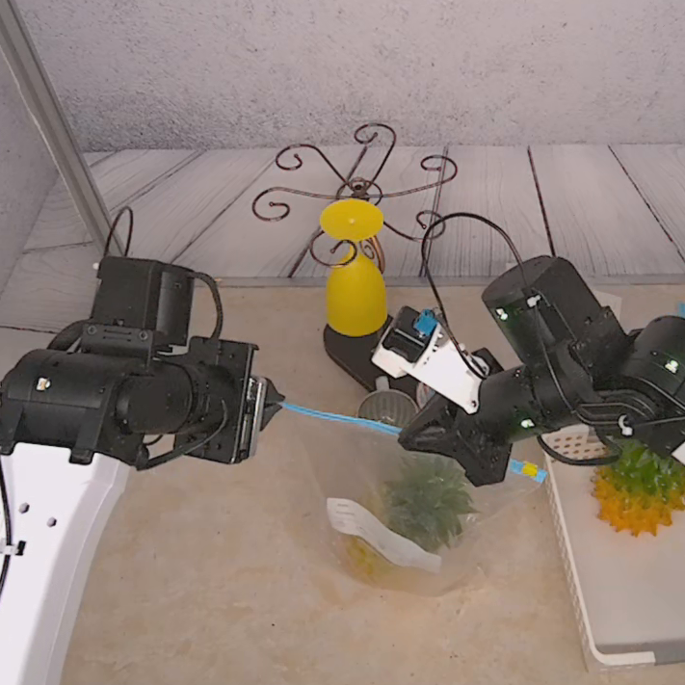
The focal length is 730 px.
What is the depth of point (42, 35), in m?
0.941
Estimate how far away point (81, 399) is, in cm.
43.3
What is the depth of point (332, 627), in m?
0.863
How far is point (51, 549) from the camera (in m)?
0.405
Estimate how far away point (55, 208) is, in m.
1.062
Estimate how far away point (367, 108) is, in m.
1.032
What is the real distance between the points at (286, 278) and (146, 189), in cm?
26.8
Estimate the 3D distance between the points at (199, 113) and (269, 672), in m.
0.745
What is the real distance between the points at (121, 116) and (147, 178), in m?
0.109
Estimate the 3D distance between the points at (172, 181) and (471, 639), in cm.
79.0
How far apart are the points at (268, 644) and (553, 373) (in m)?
0.565
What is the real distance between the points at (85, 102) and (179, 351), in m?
0.648
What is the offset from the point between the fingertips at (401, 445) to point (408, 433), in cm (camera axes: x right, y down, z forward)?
0.8, -1.4, -2.1
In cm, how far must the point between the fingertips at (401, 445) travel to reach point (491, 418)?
11.5
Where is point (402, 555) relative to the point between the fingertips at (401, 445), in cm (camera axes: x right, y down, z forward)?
-0.4, 13.0, 10.6
